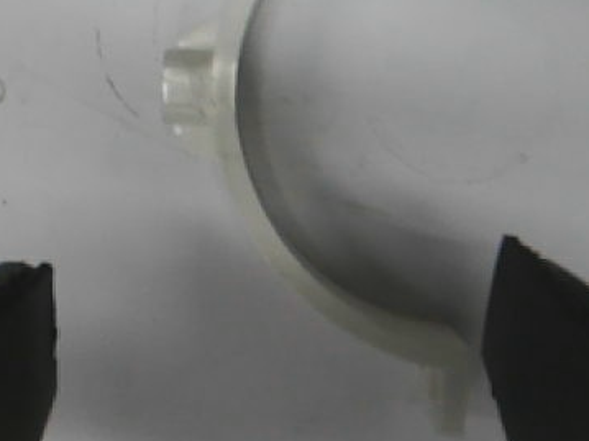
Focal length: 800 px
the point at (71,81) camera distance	19.7 cm
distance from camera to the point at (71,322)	20.4 cm
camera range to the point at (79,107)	19.8 cm
